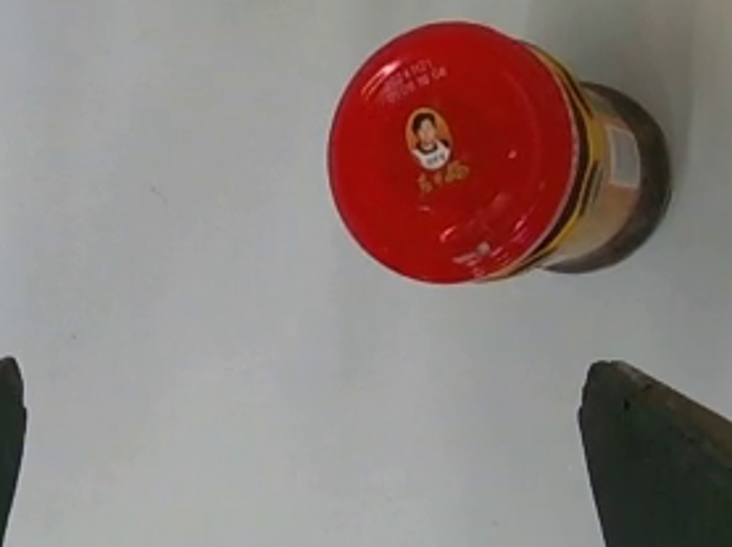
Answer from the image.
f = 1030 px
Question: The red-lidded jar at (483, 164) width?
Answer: About 5.9 cm.

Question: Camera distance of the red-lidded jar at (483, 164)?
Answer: About 25.1 cm.

